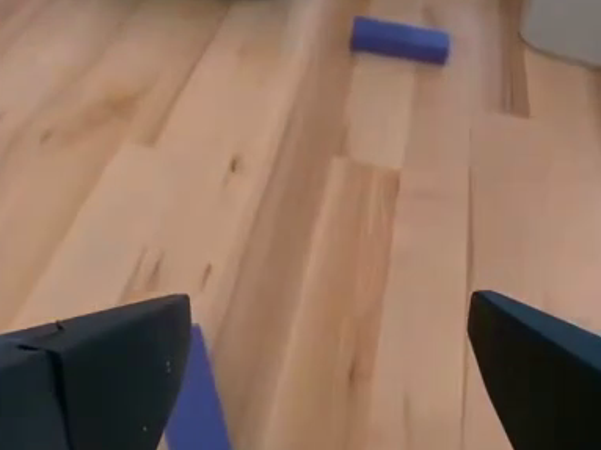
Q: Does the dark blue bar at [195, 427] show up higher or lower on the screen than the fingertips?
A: Lower
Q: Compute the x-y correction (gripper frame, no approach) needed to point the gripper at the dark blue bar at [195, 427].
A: Left 1.8 in / down 3.7 in
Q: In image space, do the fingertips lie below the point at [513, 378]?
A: No
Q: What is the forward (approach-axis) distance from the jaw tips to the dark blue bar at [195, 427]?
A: 2.8 in
